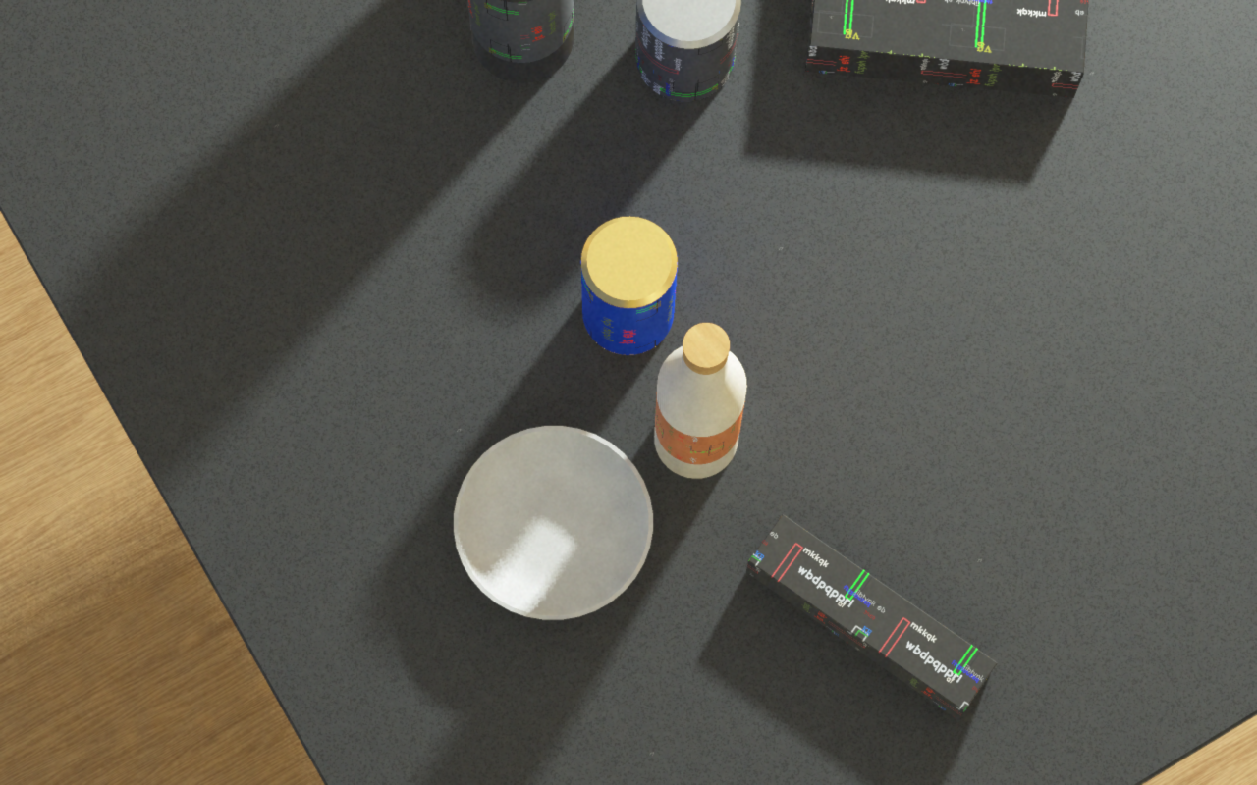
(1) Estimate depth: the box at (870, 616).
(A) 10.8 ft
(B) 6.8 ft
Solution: (B)
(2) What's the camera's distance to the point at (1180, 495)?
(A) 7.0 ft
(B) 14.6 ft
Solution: (A)
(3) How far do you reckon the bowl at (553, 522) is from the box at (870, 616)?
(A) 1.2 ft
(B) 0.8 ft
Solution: (B)
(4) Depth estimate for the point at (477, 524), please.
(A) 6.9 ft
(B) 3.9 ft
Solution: (A)
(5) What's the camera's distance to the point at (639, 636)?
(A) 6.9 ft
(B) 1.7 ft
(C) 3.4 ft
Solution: (A)
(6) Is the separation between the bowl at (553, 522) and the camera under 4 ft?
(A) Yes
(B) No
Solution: (B)
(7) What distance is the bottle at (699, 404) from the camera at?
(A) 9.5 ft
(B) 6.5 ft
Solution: (B)
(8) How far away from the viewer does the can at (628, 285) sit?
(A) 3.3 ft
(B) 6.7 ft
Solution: (B)
